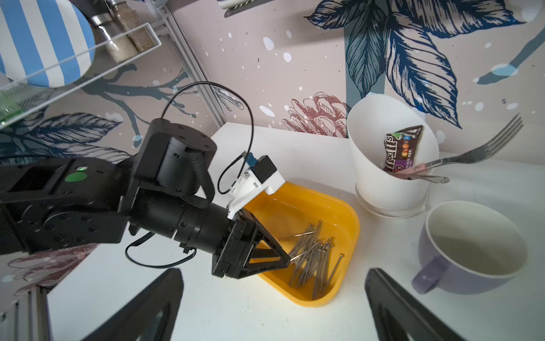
the purple mug at pixel (472,245) separation from fingertips: 311 millimeters
gap fingertips the fork at pixel (487,151): 302 millimeters
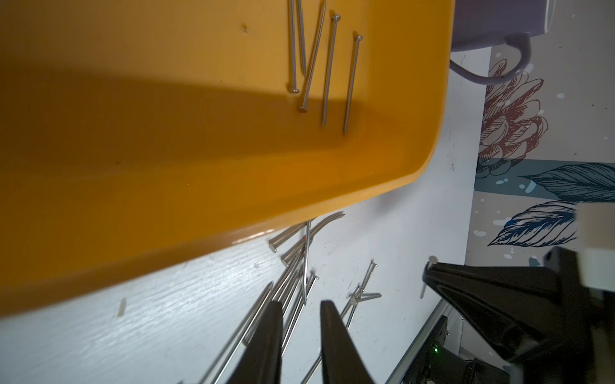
the nail at pixel (359,37) separation from fingertips: 187 millimeters
gap fingertips the shallow yellow plastic storage box at pixel (163,155): 92 millimeters
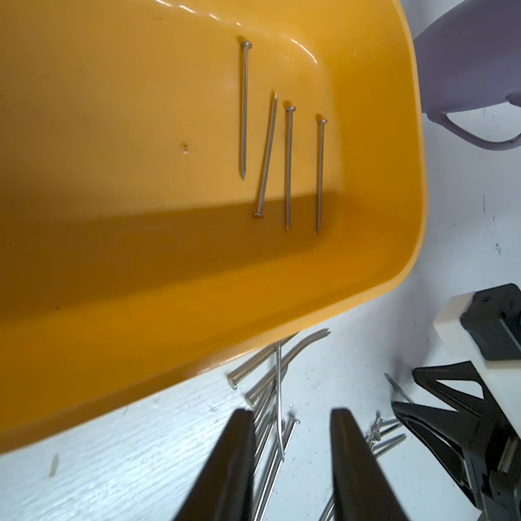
the purple mug at pixel (488,52) separation from fingertips: 261 millimeters
gap fingertips the shallow yellow plastic storage box at pixel (59,264): 113 millimeters
